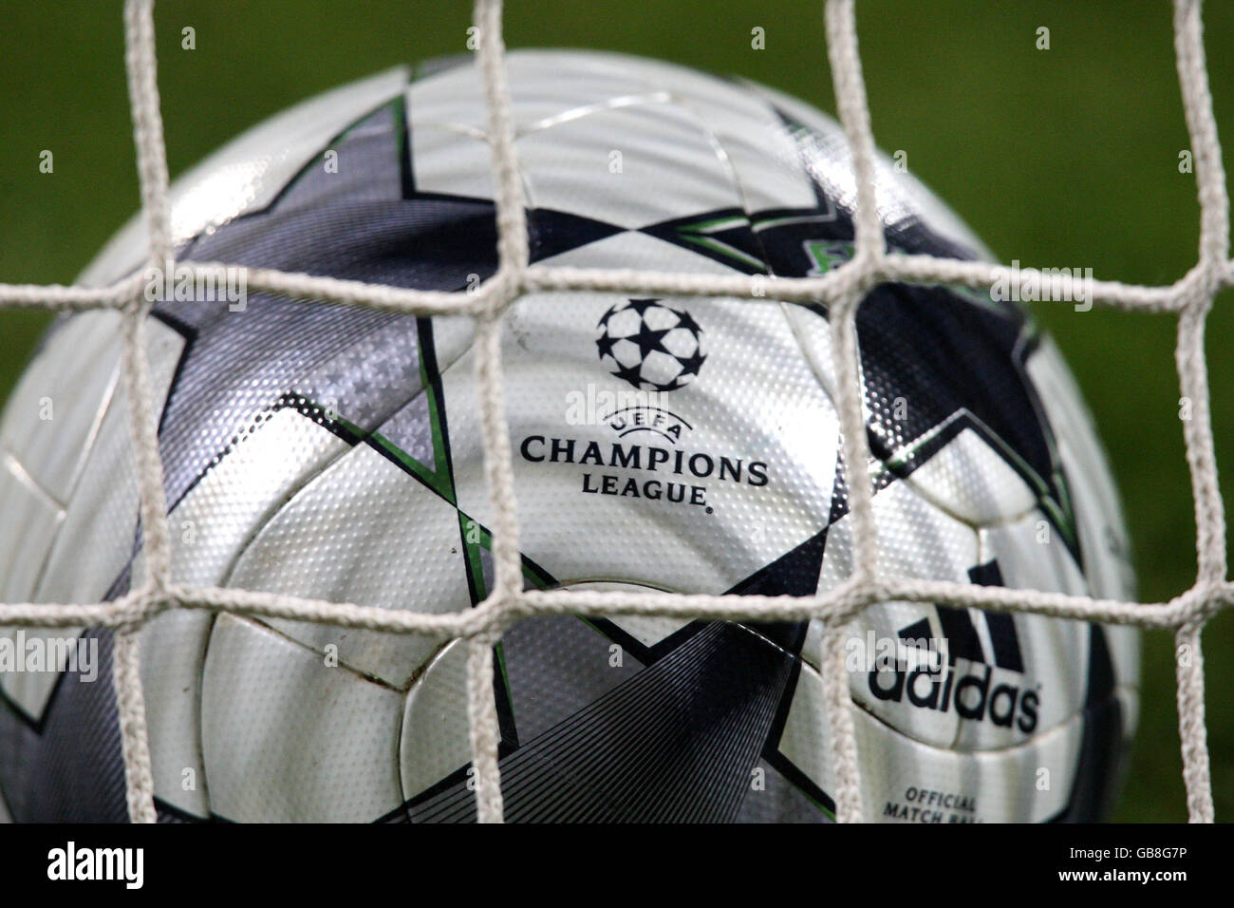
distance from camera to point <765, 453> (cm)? 40.0
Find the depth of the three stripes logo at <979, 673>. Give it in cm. 40.6
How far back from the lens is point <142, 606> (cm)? 38.5
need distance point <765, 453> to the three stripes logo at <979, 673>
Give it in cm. 6.1
